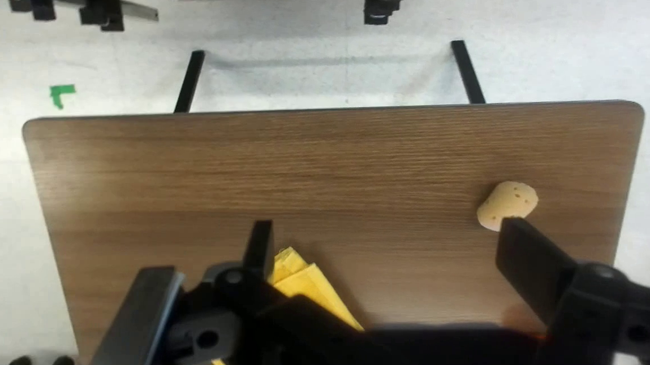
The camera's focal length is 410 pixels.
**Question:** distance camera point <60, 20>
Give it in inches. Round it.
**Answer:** approx. 43 in

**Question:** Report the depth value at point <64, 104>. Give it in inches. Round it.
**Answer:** approx. 46 in

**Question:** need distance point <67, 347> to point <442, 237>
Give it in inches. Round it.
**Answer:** approx. 62 in

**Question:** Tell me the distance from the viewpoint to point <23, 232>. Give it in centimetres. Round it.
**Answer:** approx. 132 cm

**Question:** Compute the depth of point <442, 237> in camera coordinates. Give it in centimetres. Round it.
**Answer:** approx. 45 cm

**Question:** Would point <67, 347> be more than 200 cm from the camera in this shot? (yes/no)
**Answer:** no

